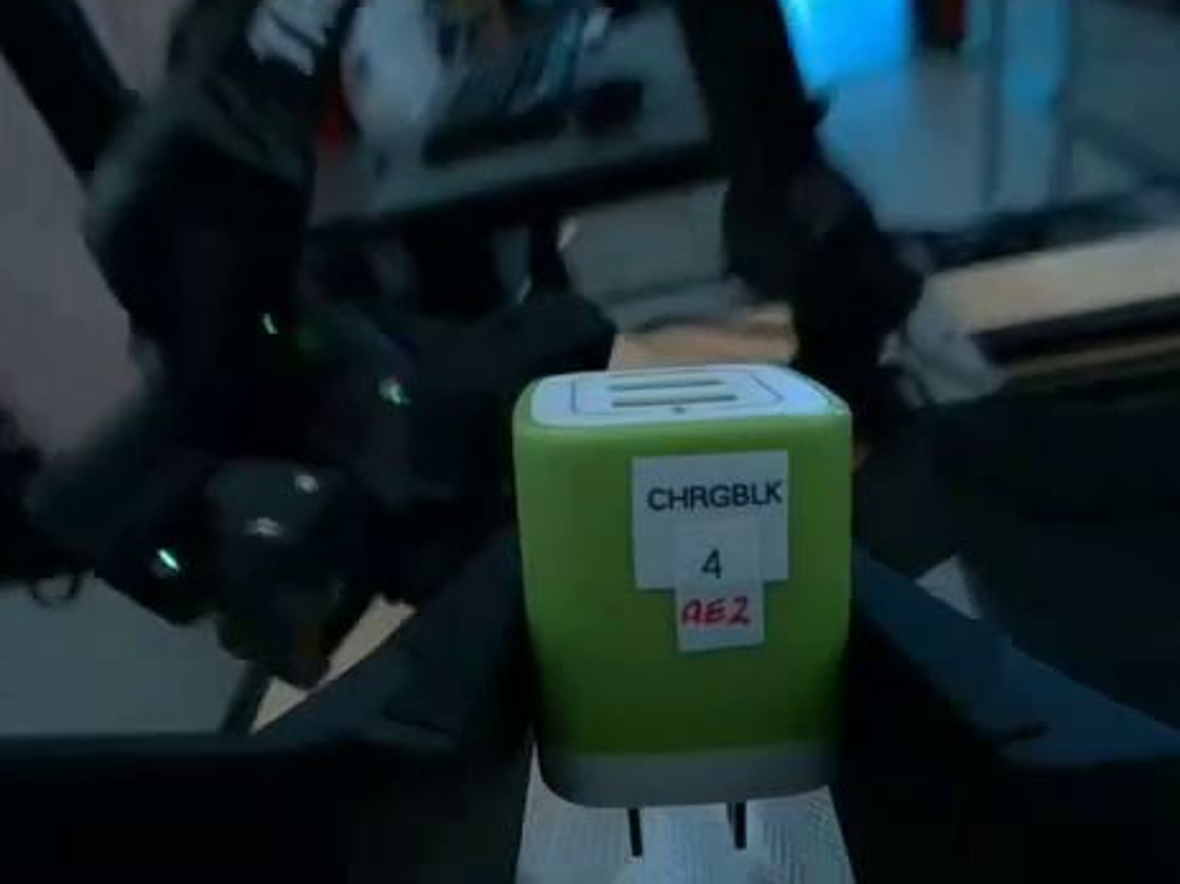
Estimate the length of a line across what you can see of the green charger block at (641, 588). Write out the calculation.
Actual span ≈ 3.0 cm
Edge pixels: (525, 595), (848, 576)
Span in pixels = √((848 − 525)² + (595 − 576)²) = 324 px
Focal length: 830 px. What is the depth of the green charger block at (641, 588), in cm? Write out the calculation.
Depth = focal length × actual span ÷ span in pixels = 830 × 3.0 ÷ 324 = 7.7 cm
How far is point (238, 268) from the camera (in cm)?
25.9
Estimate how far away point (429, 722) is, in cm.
6.0
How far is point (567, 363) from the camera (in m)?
0.24
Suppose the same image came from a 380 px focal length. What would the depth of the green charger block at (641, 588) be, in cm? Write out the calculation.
Depth = focal length × actual span ÷ span in pixels = 380 × 3.0 ÷ 324 = 3.5 cm
